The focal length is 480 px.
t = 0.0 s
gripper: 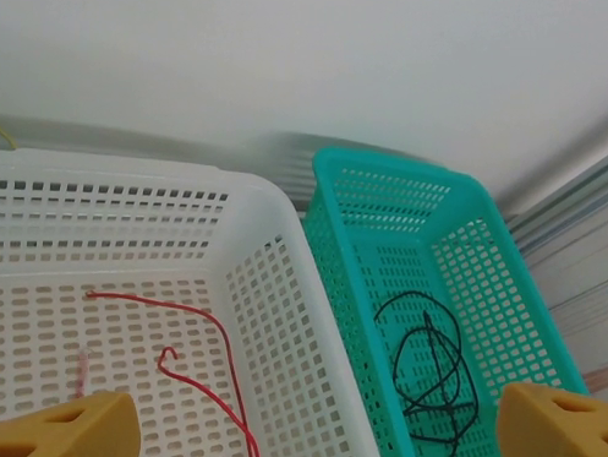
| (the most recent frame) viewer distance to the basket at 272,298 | 39.3 cm. |
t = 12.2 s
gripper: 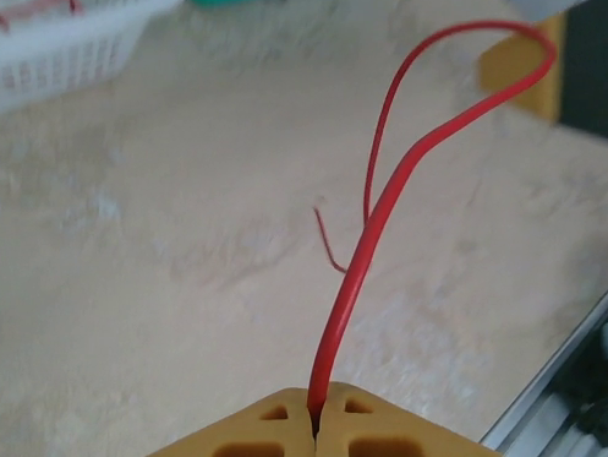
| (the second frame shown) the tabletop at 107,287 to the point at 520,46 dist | 28.0 cm. |
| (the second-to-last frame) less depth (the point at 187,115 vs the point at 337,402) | The point at 337,402. |
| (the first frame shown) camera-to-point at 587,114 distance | 65.1 cm. |
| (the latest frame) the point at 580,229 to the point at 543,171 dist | 7.2 cm. |
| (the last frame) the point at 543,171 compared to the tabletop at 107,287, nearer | The tabletop at 107,287. |
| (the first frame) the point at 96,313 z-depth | 37.4 cm. |
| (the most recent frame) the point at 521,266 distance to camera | 44.9 cm. |
